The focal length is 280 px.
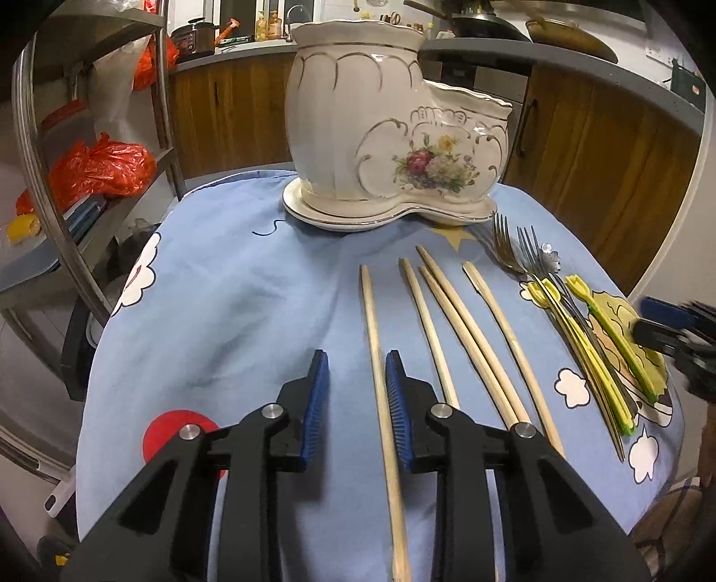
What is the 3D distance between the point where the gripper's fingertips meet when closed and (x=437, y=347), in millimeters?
43

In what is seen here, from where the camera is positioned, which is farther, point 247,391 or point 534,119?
point 534,119

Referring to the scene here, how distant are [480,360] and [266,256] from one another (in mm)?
141

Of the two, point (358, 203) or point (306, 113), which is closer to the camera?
point (306, 113)

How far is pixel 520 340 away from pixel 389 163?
0.134 m

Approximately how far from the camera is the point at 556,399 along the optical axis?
0.114m

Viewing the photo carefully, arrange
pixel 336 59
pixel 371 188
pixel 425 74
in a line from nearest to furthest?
pixel 336 59
pixel 371 188
pixel 425 74

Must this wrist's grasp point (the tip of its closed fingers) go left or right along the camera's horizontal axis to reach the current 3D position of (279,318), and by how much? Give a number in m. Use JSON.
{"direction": "left", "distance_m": 0.039}

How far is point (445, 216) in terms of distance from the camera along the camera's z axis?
0.197 meters

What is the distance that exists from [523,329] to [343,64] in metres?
0.187

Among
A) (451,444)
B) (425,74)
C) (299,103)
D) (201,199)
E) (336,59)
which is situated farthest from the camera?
(425,74)

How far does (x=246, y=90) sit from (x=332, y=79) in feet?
4.606

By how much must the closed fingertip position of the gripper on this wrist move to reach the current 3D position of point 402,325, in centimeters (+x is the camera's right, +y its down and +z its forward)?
(2.6, -1.8, 1.5)

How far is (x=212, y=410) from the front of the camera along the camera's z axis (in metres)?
0.101

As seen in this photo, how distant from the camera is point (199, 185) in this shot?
1.333m

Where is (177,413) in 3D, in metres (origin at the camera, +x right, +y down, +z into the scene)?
(-0.076, 0.051, 0.093)

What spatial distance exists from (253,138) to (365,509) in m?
1.582

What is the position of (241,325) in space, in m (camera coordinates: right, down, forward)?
(-0.058, 0.016, 0.132)

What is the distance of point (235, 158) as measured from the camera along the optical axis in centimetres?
129.4

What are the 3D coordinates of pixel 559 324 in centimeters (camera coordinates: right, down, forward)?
(14.3, 2.1, 15.3)

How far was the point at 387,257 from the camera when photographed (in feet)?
0.605

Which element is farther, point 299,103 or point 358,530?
point 299,103

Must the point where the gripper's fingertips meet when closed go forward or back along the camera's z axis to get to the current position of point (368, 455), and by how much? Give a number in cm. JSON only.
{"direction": "back", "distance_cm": 3.4}

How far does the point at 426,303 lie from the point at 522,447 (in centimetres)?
10.8

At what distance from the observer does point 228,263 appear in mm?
163

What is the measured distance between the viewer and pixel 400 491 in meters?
0.087

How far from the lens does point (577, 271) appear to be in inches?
7.73
